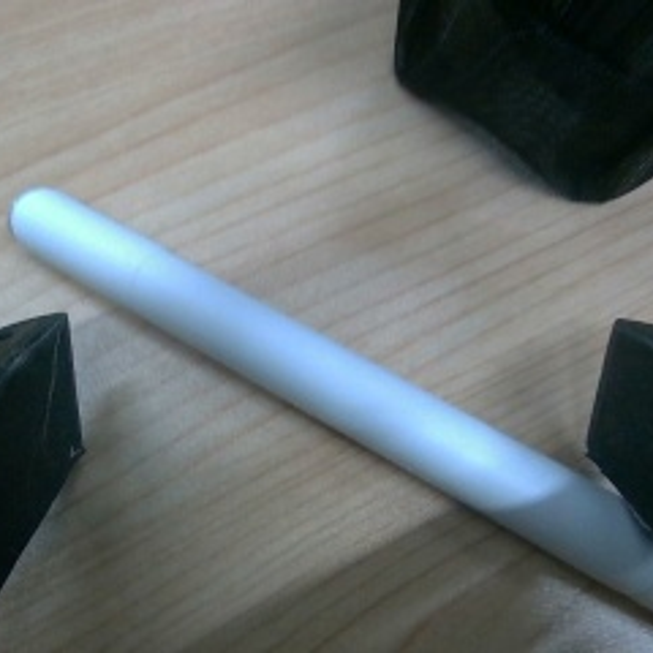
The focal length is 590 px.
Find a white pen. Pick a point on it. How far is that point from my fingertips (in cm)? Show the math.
Where the fingertips would meet: pixel (333, 360), depth: about 11.2 cm
White pen: pixel (303, 374), depth: about 9.6 cm
Forward = object depth - fingertip depth = 9.6 - 11.2 = -1.6 cm
Right of the fingertips: about -0.6 cm
Down from the fingertips: about 0.1 cm
Total distance = sqrt(forward^2 + right^2 + down^2) = sqrt((-1.6)^2 + (-0.6)^2 + 0.1^2) = 1.7 cm
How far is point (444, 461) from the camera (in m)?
0.092
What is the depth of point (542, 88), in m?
0.104
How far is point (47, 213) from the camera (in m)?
0.103
